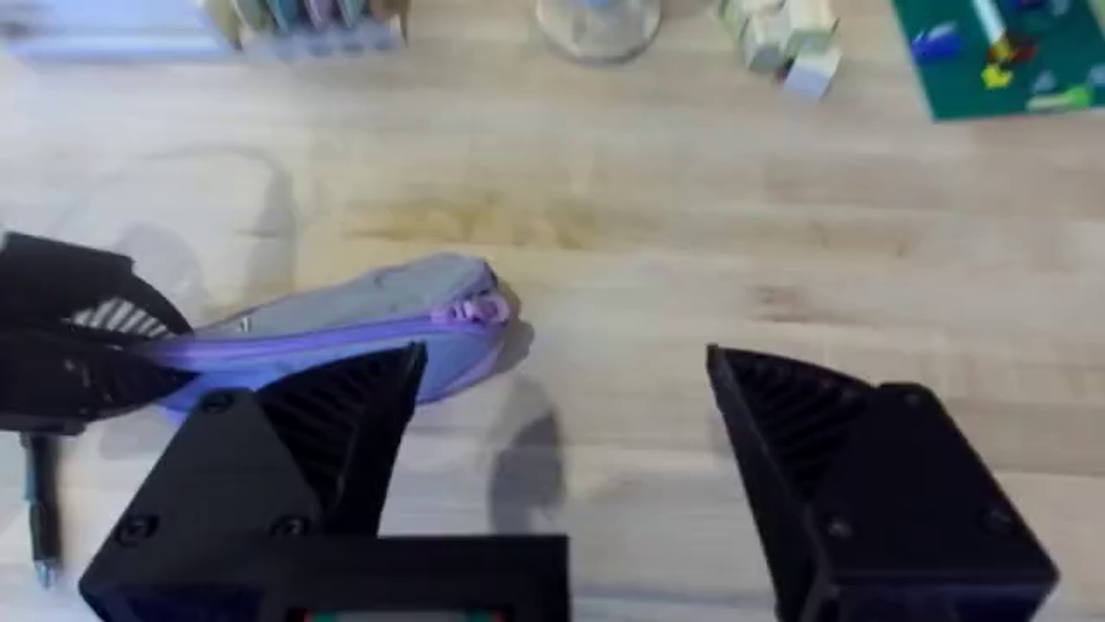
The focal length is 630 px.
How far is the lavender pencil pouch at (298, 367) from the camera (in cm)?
36.2
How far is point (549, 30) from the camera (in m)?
0.51
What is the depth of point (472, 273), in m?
0.35
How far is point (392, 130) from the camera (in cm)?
48.3
